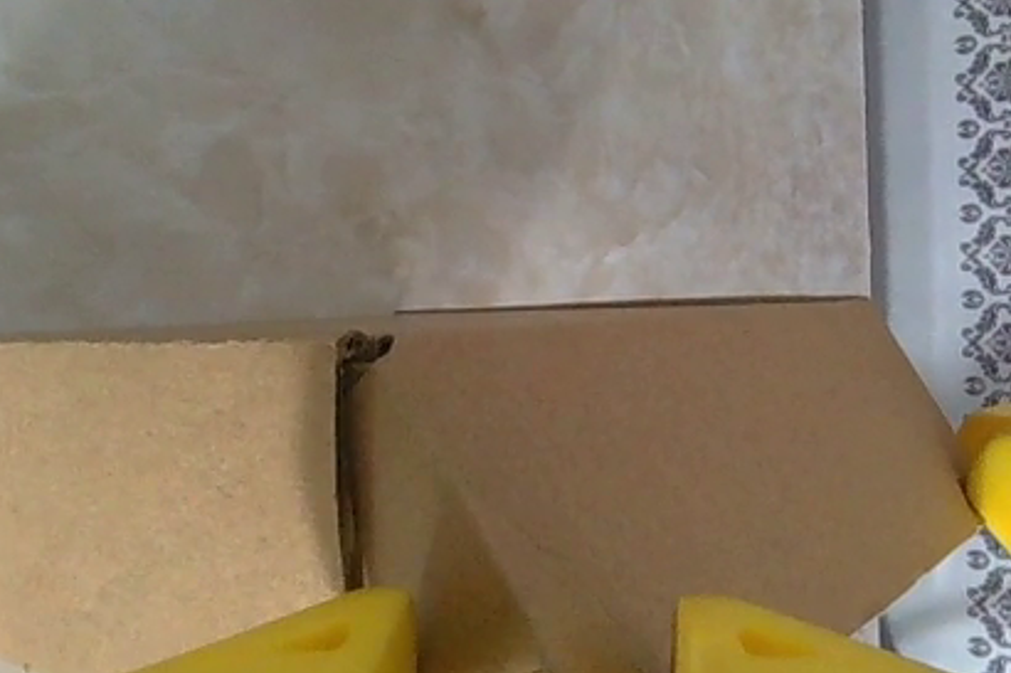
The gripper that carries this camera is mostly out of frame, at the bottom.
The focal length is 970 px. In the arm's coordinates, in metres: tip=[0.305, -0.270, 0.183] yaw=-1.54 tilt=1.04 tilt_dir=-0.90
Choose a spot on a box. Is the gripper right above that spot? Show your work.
Box: pixel (90, 506)
Spot straight below the gripper: (544, 640)
Error right in the image: about -0.006 m
Error up in the image: about 0.007 m
Image right, in the arm's axes = (cos(yaw), sin(yaw)) = (cos(-1.54), sin(-1.54)) = (0.031, -1.000)
Image up, in the arm's axes = (-sin(yaw), cos(yaw)) = (1.000, 0.031)
Move = error right * image right + error up * image up = -0.006 * (0.031, -1.000) + 0.007 * (1.000, 0.031) = (0.007, 0.006) m
Target = tip + move = (0.305, -0.270) + (0.007, 0.006) = (0.312, -0.264) m
Length of the move = sqrt(0.007^2 + 0.006^2) = 0.009 m
Lined up (within 0.02 m)? 0.009 < 0.02, so yes
